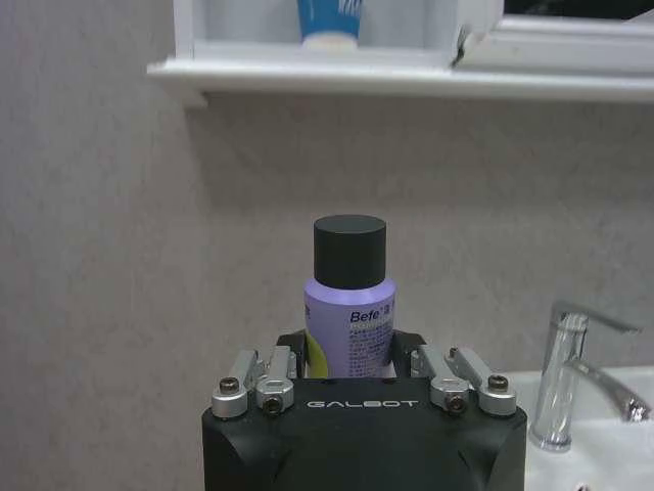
[request] i need the depth for point (140, 211)
[reply] ~0.506 m
[request] State how much farther from the camera point (555, 54) is than the purple bottle at (347, 326).
[reply] ~0.231 m
[request] What's the distance to point (380, 170) from the camera position?
[reply] ~0.528 m
[request] What is the distance between the camera and point (38, 374)?
[reply] ~0.523 m
